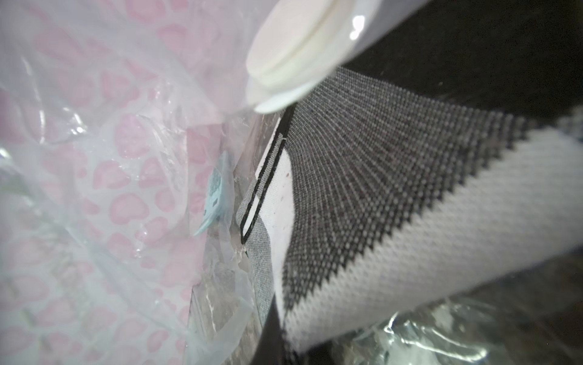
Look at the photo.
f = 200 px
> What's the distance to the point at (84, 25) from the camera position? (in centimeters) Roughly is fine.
37 centimeters
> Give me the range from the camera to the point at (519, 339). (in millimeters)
83 millimeters
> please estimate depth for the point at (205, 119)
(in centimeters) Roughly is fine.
51 centimeters
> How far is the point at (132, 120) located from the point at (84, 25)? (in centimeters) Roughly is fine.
16 centimeters
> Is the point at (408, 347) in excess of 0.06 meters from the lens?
yes
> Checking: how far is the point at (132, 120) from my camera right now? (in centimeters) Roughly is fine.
44 centimeters
